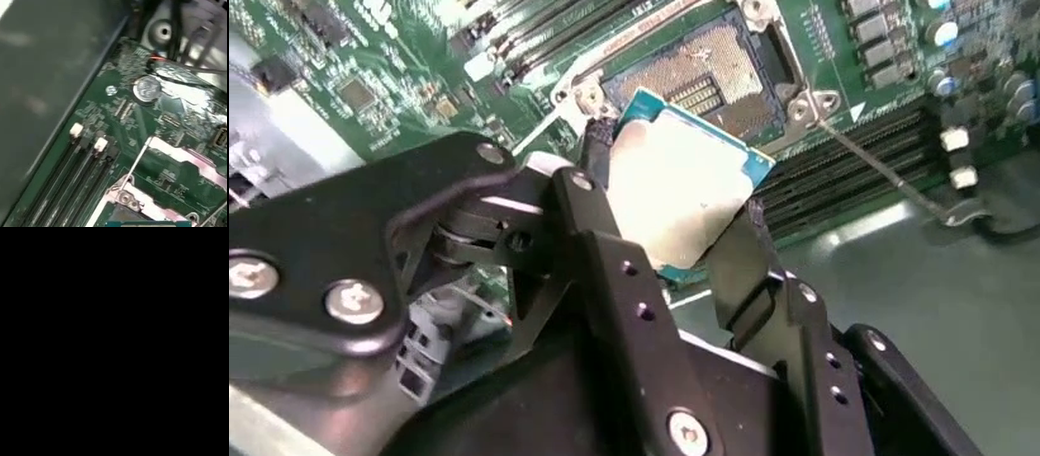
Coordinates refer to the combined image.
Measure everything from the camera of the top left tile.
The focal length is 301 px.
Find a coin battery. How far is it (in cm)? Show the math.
Position in the image: (146, 89)
Endpoints: (136, 79), (155, 99)
Span in the image = sqrt((155 - 136)^2 + (99 - 79)^2) = 28 px
Physical span ≈ 2.1 cm
Depth = focal length * physical span / span in the image = 301 * 2.1 / 28 = 22.6 cm
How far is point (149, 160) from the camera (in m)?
0.227
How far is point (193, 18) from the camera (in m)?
0.256
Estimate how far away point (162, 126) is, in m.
0.230
